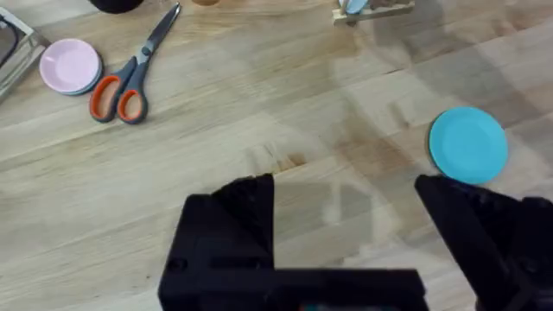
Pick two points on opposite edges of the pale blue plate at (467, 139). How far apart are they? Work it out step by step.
True size ≈ 11.6 cm
Edge pixels: (429, 145), (507, 145)
Apparent size = 507 − 429 = 78 px
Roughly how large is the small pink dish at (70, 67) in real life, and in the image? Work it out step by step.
True size ≈ 8.4 cm
Edge pixels: (40, 66), (101, 66)
Apparent size = 101 − 40 = 61 px
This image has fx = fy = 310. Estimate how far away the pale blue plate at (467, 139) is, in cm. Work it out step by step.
Distance from the camera = focal length × true size ÷ apparent size = 310 × 11.6 ÷ 78 = 46.1 cm
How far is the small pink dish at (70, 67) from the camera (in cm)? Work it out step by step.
Distance from the camera = focal length × true size ÷ apparent size = 310 × 8.4 ÷ 61 = 42.7 cm
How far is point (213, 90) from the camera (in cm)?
46.1
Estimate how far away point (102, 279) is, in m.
0.412
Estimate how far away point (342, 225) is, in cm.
43.7
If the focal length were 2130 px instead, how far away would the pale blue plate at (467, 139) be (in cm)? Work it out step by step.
Distance from the camera = focal length × true size ÷ apparent size = 2130 × 11.6 ÷ 78 = 316.8 cm
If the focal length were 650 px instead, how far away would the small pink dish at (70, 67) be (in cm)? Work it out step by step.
Distance from the camera = focal length × true size ÷ apparent size = 650 × 8.4 ÷ 61 = 89.5 cm
